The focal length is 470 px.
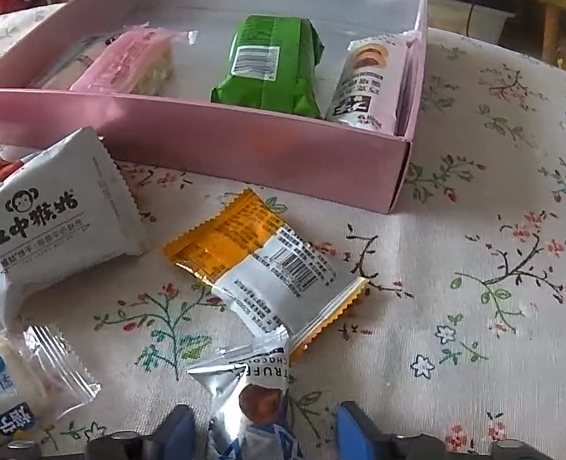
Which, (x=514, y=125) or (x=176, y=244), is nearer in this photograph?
(x=176, y=244)

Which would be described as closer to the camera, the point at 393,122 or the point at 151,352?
the point at 151,352

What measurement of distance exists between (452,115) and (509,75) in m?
0.088

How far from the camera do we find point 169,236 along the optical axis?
21.3cm

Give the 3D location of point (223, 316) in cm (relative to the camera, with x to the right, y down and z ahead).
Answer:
(-2.4, 3.5, 18.6)

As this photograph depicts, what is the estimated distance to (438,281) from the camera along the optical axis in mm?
197

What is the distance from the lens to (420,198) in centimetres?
22.8

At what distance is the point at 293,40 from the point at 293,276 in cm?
13.4

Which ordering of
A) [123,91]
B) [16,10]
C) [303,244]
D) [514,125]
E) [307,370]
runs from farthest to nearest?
[16,10], [514,125], [123,91], [303,244], [307,370]

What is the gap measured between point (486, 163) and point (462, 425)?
0.501ft

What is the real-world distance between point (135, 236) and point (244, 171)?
6.2 cm

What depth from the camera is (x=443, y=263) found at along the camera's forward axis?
203 mm

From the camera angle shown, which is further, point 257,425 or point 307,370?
point 307,370

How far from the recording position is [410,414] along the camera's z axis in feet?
0.519

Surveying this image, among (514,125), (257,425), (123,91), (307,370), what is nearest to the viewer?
(257,425)

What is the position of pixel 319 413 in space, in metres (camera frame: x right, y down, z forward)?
(0.013, 0.065, 0.159)

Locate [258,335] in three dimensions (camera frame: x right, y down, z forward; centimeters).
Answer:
(-0.9, 3.9, 17.1)

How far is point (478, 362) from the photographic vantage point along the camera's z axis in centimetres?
17.1

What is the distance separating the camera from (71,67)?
273mm

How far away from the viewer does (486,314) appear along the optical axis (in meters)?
0.185

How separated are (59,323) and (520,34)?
1.221m

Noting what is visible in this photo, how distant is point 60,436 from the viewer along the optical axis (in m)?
0.151

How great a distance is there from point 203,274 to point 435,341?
0.319 ft
